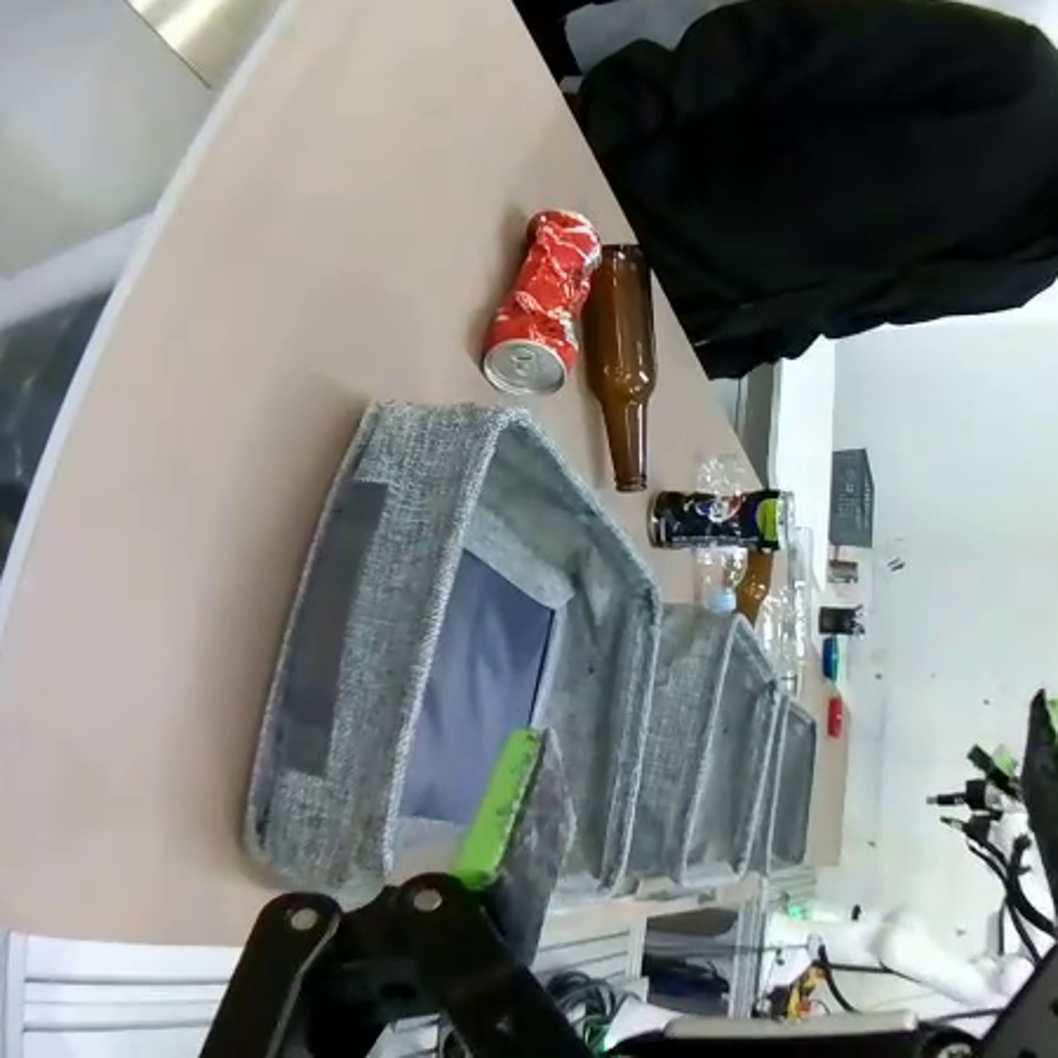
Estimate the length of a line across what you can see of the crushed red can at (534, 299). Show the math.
Physical span ≈ 4.8 cm
Edge pixels: (508, 291), (578, 314)
Span in pixels = √((578 - 508)² + (314 - 291)²) = 74 px
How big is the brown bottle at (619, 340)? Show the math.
Physical span ≈ 19.3 cm
Edge pixels: (619, 245), (619, 490)
Span in pixels = 490 - 245 = 245 px
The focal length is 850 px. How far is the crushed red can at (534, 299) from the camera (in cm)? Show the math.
Depth = focal length × physical span / span in pixels = 850 × 4.8 / 74 = 55.1 cm
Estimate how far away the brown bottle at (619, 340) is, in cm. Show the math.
Depth = focal length × physical span / span in pixels = 850 × 19.3 / 245 = 67.0 cm
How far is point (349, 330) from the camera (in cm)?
39.8
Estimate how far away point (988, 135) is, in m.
0.765
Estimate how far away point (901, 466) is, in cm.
364.6
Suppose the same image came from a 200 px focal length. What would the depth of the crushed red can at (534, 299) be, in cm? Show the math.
Depth = focal length × physical span / span in pixels = 200 × 4.8 / 74 = 13.0 cm
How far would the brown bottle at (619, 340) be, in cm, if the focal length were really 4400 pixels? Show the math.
Depth = focal length × physical span / span in pixels = 4400 × 19.3 / 245 = 346.6 cm
